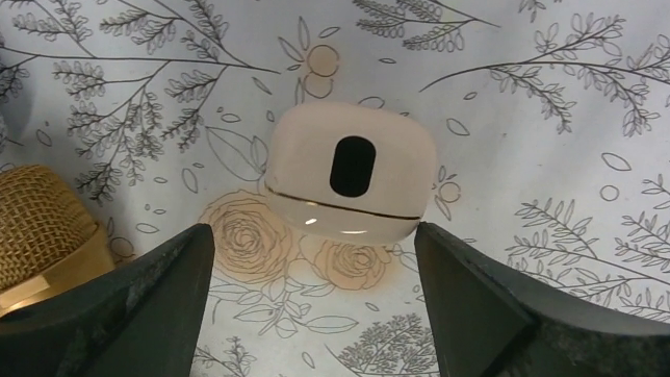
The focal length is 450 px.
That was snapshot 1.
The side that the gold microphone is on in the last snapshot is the left.
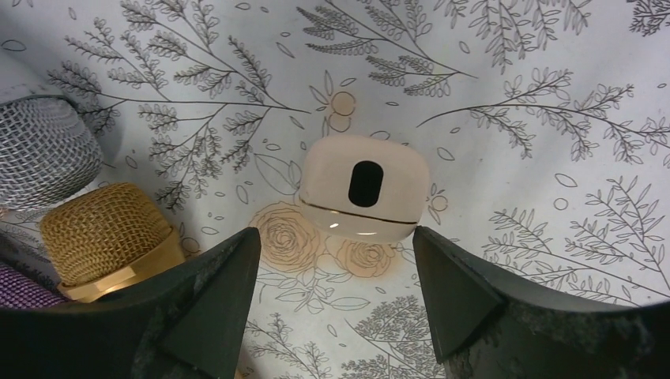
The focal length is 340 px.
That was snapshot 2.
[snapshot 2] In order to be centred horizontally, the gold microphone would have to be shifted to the right.
